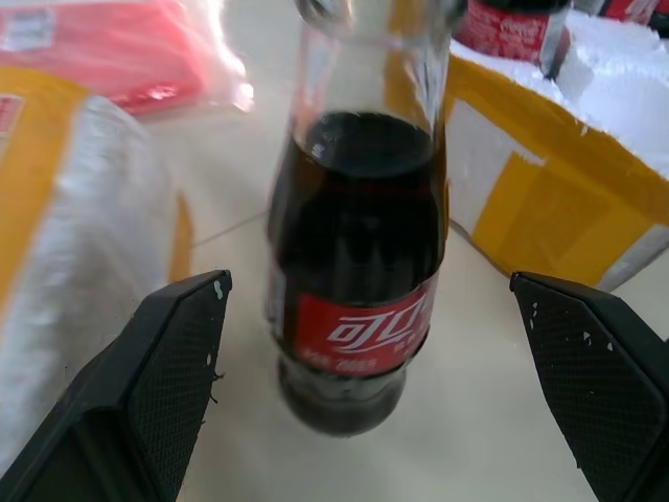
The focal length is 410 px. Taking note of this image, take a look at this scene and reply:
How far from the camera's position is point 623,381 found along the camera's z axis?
0.063 meters

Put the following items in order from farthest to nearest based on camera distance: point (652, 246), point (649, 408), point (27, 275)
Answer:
point (652, 246) > point (27, 275) > point (649, 408)

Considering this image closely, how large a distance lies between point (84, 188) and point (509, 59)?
18.7 centimetres

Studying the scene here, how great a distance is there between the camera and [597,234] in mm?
175

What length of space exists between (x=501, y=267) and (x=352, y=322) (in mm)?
152

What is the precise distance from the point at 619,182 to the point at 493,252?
8.2 cm

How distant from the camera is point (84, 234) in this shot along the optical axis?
12.8 centimetres

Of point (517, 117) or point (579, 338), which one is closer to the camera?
point (579, 338)

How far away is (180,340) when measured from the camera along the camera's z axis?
72 mm

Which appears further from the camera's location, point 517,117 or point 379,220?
point 517,117

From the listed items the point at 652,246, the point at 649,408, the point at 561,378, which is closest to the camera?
the point at 649,408

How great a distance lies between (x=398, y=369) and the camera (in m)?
0.130

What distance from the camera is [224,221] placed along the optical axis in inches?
9.42

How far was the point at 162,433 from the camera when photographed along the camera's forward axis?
6.5 cm

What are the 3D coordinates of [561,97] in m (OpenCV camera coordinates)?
(0.097, -0.067, 0.176)

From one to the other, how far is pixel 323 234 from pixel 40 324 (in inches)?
3.07

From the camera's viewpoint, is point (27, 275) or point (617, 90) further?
point (617, 90)

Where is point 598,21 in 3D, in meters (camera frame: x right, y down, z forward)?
(0.140, -0.123, 0.217)

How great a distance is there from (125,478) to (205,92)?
0.289 meters

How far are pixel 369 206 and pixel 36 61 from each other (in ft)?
1.024

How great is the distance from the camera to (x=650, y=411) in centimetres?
5.9

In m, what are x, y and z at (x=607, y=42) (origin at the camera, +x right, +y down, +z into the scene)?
(0.136, -0.105, 0.204)

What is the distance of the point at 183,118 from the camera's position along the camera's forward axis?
292mm
